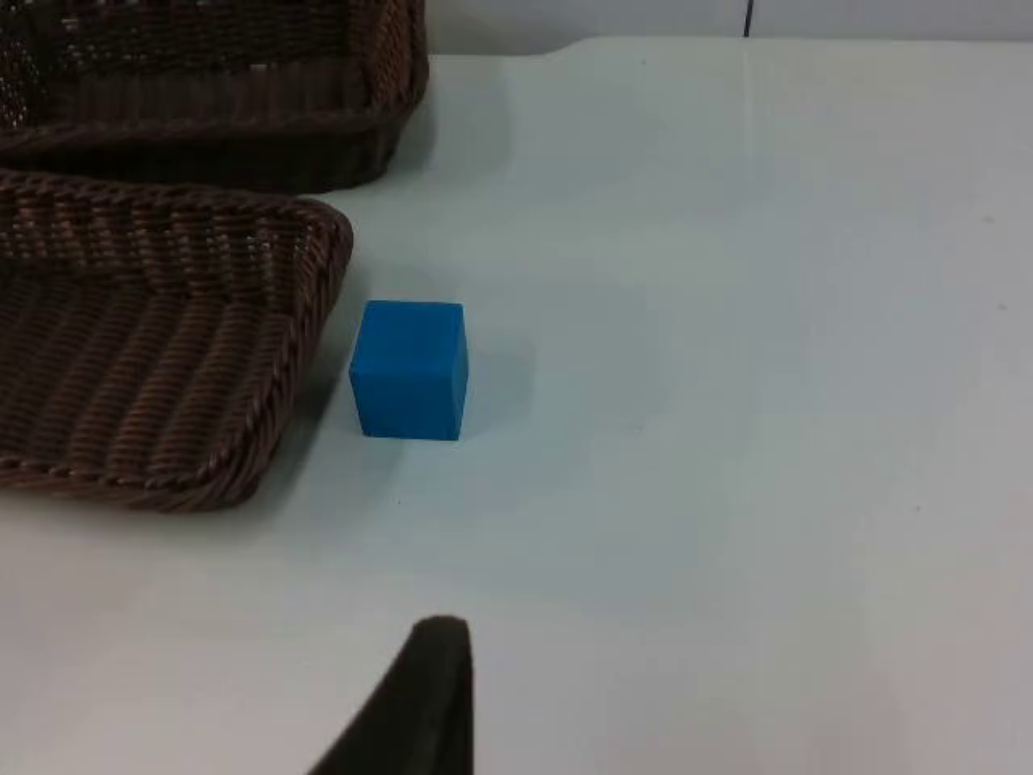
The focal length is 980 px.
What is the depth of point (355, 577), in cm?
44.8
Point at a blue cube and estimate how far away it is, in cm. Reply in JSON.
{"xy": [410, 372], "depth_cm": 46.0}
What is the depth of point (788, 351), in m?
0.523
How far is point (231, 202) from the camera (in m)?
0.519
